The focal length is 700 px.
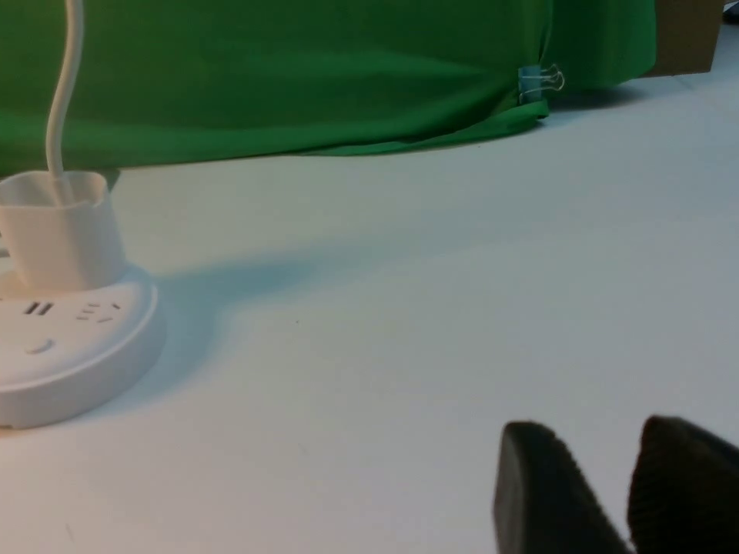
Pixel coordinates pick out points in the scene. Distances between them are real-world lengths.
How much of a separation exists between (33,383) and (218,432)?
9.6 centimetres

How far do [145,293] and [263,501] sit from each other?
0.502 ft

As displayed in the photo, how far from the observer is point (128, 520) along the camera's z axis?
0.302 m

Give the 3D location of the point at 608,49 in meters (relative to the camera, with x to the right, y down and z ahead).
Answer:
(0.207, -0.198, 0.627)

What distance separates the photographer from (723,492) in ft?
0.334

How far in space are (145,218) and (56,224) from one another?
0.547 ft

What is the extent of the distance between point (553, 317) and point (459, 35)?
11.67 inches

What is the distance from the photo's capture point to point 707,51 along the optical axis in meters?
0.708

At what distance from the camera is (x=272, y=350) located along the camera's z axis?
397 millimetres

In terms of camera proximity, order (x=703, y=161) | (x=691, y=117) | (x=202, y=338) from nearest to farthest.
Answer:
(x=202, y=338), (x=703, y=161), (x=691, y=117)

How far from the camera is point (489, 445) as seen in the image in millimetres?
331

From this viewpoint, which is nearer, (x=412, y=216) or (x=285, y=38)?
(x=412, y=216)

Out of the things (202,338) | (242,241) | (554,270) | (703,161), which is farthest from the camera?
(703,161)

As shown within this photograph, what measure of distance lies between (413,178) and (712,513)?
1.590 feet

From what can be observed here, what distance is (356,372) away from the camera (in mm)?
378

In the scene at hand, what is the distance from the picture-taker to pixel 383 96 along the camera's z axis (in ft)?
2.024

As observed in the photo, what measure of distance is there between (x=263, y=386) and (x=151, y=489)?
8.1cm

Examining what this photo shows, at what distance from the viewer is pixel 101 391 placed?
0.360 m

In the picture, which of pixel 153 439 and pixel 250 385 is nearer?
pixel 153 439

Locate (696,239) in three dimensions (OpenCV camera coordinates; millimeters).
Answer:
(212, -24, 472)

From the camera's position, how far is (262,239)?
505 mm

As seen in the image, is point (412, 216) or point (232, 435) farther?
point (412, 216)

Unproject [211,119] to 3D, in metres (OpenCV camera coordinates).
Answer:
(-0.140, -0.140, 0.612)
